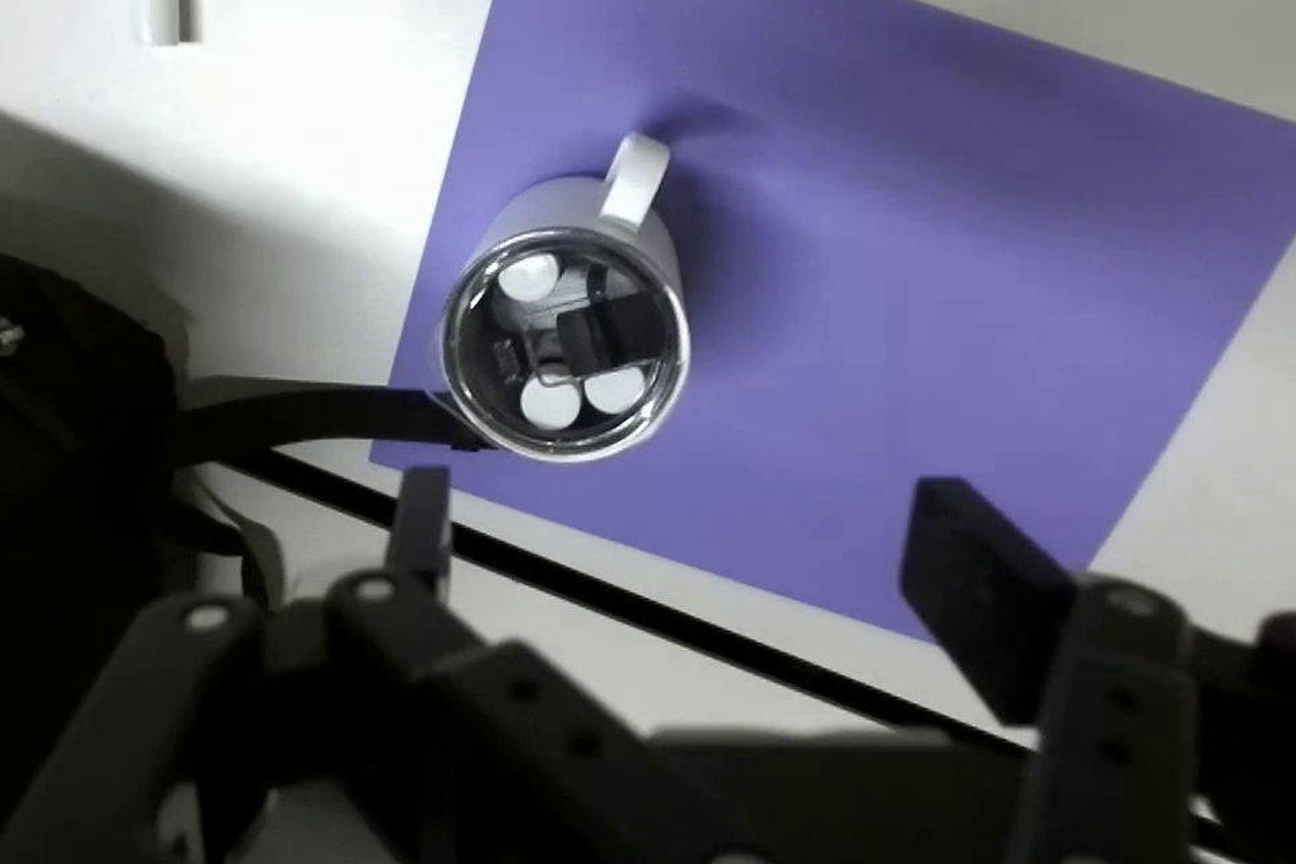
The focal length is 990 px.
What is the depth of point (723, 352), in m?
0.43
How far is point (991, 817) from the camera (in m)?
0.09
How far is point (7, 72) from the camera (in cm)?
42.5
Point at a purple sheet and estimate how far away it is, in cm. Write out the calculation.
Position in the image: (979, 217)
Edges: (755, 585), (939, 11)
Span in pixels = √((939 - 755)² + (585 - 11)²) = 603 px
Physical span ≈ 25.9 cm
Depth = focal length · physical span / span in pixels = 990 · 25.9 / 603 = 42.5 cm
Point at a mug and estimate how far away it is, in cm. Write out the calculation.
Position in the image: (565, 318)
Edges: (444, 316), (681, 289)
Span in pixels = √((681 - 444)² + (316 - 289)²) = 239 px
Physical span ≈ 8.1 cm
Depth = focal length · physical span / span in pixels = 990 · 8.1 / 239 = 33.6 cm
